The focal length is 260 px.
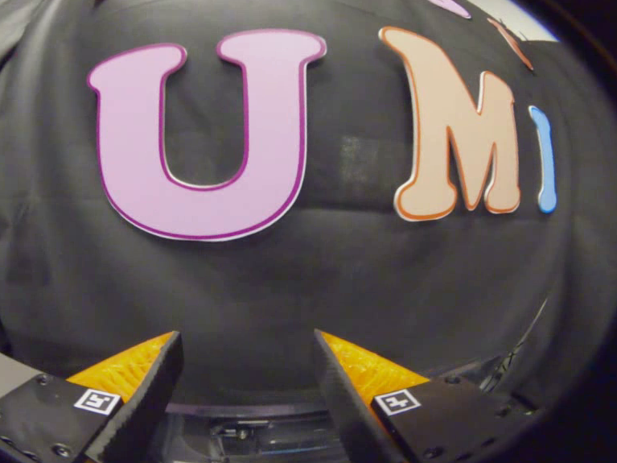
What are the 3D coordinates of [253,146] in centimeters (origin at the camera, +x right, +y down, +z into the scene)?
(-5.5, -10.3, 26.2)

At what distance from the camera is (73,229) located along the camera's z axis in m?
0.265

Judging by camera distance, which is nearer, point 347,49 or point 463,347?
point 347,49

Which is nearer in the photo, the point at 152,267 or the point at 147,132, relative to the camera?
the point at 147,132

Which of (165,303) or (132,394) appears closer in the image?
(132,394)

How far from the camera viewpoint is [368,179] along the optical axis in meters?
0.293

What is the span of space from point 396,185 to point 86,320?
0.526 metres

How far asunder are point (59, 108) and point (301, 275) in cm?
44.8

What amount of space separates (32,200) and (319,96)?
0.444 metres

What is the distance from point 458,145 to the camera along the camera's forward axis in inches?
11.43

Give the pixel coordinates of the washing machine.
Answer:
[257, 447]

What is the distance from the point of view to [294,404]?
39.5 centimetres

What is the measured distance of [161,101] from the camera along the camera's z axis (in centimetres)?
23.6

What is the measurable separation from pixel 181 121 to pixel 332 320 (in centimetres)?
35.3

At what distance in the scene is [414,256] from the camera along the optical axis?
1.122 ft

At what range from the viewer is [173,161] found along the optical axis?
0.862 feet

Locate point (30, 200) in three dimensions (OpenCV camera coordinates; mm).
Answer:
(-412, -58, 227)

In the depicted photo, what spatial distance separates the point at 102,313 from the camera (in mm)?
305
